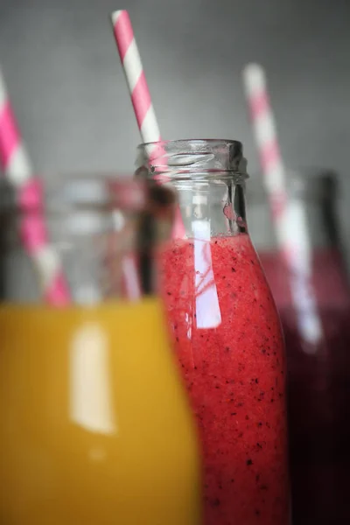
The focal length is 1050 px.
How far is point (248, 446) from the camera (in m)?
0.375
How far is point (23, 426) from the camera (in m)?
0.304
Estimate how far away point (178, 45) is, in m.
0.582
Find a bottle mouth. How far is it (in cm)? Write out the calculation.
Pixel: (193, 158)
Endpoints: (137, 157), (246, 160)
Size in pixels = sqrt((246 - 137)^2 + (160 - 157)^2) = 109 px
Physical size ≈ 4.1 cm
Distance = focal length * physical size / size in pixels = 1050 * 4.1 / 109 = 39.5 cm
